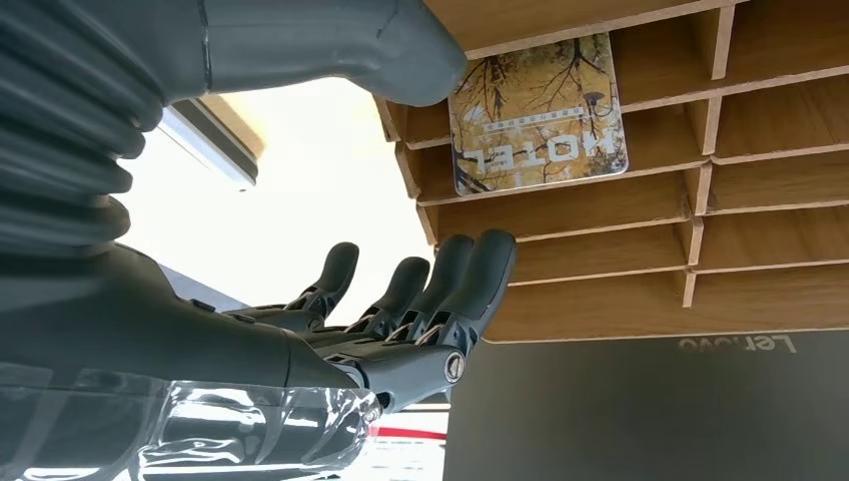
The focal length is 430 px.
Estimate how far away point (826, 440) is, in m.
0.22
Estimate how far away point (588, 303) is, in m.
0.20
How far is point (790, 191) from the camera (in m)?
0.15
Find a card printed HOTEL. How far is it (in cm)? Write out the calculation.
Position in the image: (537, 112)
Edges: (450, 129), (617, 102)
Span in pixels = sqrt((617 - 450)^2 + (129 - 102)^2) = 169 px
Actual span: about 5.3 cm
Distance from the camera = focal length * actual span / span in pixels = 430 * 5.3 / 169 = 13.5 cm
